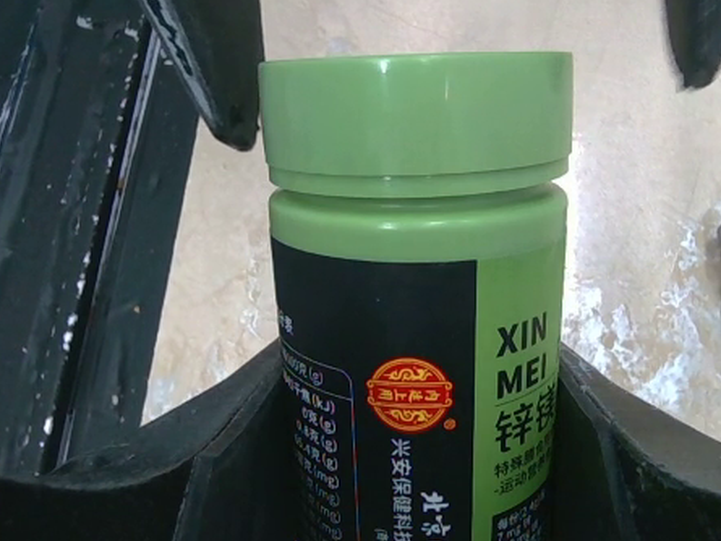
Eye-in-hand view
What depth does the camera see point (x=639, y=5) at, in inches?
13.0 in or so.

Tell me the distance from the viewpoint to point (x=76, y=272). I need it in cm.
Around 33.0 cm.

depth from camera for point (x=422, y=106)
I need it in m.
About 0.081 m.

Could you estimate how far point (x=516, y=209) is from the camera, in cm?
Close to 8.7 cm.

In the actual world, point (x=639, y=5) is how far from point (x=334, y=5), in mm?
It's about 167 mm.

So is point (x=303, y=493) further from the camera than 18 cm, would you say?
No.

